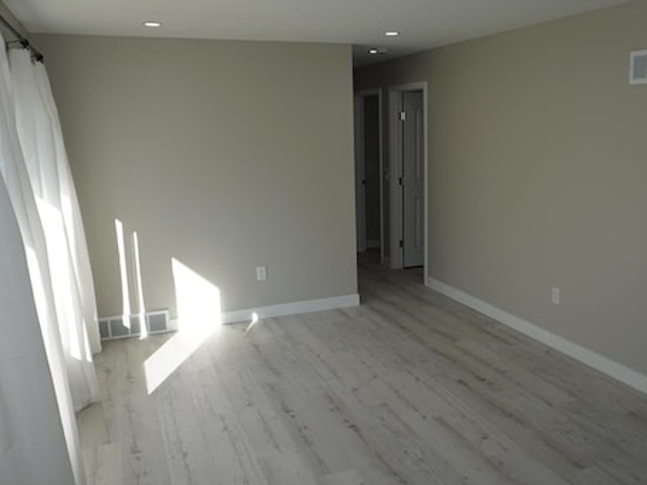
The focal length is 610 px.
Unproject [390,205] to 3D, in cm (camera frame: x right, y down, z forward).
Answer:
(77, -42, 692)

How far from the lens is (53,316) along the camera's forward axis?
2.65 m

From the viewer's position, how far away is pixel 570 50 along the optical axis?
405 cm

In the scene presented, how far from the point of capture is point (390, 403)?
12.2 ft

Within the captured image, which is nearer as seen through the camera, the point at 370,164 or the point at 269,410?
the point at 269,410

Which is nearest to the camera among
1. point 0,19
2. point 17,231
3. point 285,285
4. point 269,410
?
point 17,231

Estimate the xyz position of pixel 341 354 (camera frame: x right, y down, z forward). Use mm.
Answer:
(141, 835, 4529)

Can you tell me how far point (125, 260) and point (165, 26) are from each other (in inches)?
73.5

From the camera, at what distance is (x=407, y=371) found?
4160 millimetres

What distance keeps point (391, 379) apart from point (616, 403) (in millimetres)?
1399

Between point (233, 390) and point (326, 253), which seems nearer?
point (233, 390)

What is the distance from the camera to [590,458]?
298 centimetres

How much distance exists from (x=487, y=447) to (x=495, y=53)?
3.18m

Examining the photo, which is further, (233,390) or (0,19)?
(233,390)

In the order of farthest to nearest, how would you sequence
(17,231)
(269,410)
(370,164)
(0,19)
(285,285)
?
(370,164), (285,285), (269,410), (0,19), (17,231)

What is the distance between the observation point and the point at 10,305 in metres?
2.15

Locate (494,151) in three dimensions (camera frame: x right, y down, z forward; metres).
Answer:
(1.44, -0.77, 5.03)

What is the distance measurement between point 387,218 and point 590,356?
339 centimetres

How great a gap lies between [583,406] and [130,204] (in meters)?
3.64

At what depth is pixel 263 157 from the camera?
5.27m

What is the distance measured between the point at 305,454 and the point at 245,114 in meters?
2.99

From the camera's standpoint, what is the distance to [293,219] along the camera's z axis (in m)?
5.45

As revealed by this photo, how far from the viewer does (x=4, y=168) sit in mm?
2438
